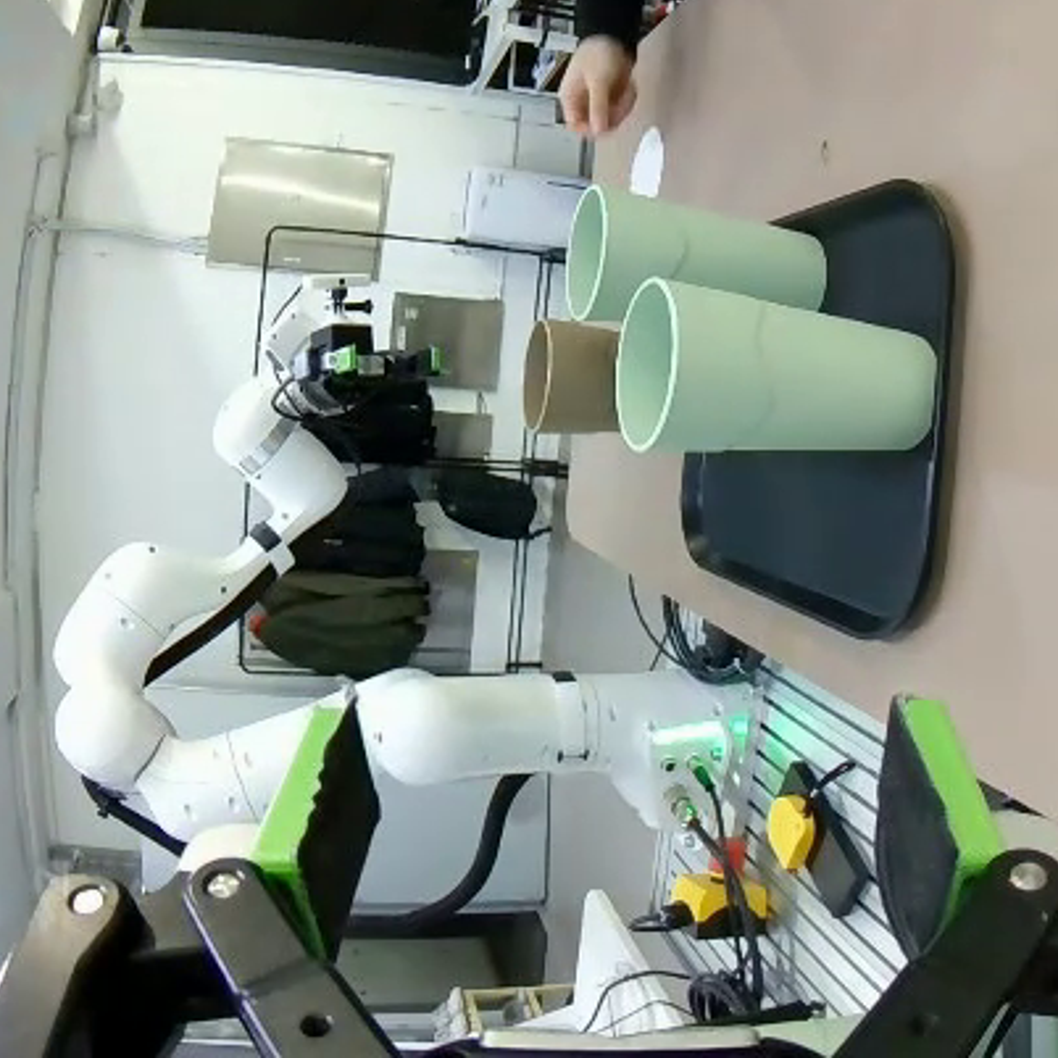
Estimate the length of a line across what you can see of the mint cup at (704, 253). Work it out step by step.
True size ≈ 16.9 cm
Edges: (569, 253), (822, 253)
Size in pixels = 822 - 569 = 253 px
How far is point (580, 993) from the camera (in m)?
1.209
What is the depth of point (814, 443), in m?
0.488
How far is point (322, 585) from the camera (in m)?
3.878
